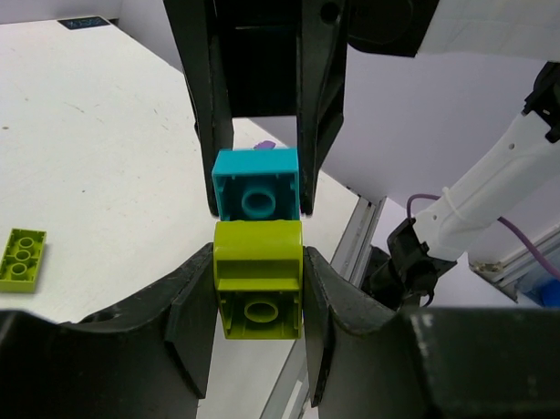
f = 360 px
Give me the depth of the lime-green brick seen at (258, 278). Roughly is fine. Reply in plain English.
Close to 13 cm.
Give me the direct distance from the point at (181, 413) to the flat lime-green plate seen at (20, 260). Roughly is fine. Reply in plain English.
roughly 36 cm
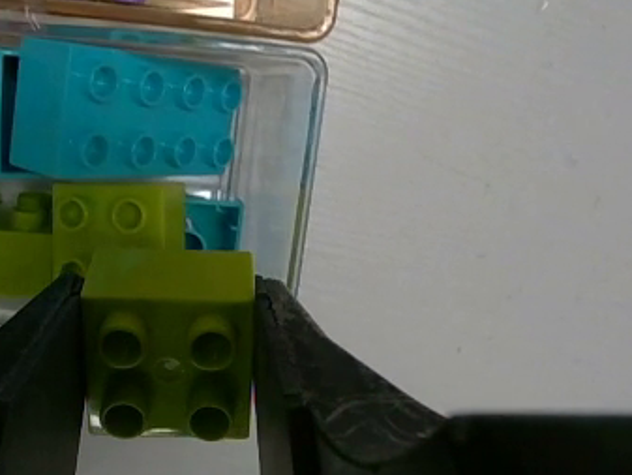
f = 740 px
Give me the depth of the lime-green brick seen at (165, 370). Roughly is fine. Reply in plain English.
Close to 13 cm.
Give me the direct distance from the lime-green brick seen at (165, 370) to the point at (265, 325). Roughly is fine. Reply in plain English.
roughly 3 cm
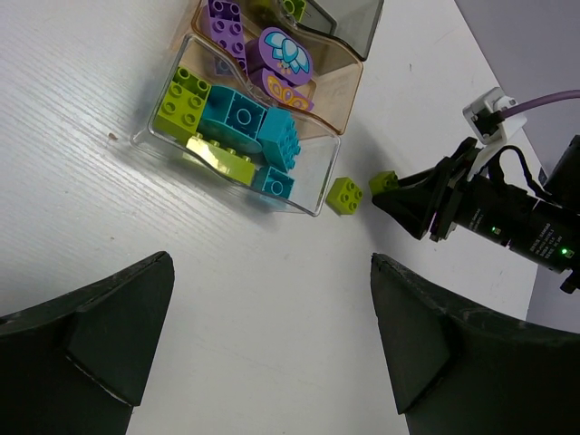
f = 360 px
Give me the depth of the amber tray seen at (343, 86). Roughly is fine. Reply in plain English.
Close to 36 cm.
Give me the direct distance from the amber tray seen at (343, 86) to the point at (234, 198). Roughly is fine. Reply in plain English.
roughly 16 cm
